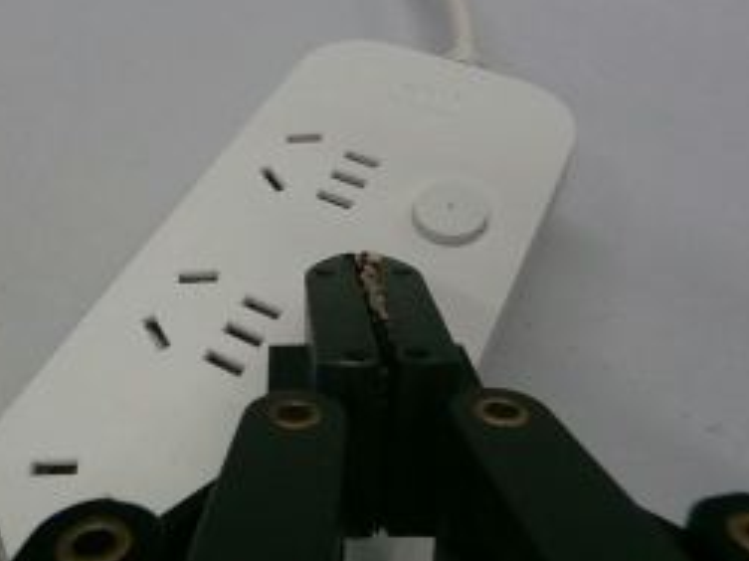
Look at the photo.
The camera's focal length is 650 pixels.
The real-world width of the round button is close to 1.4 cm.
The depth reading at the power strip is 13.0 cm.
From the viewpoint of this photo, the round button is 12.6 cm away.
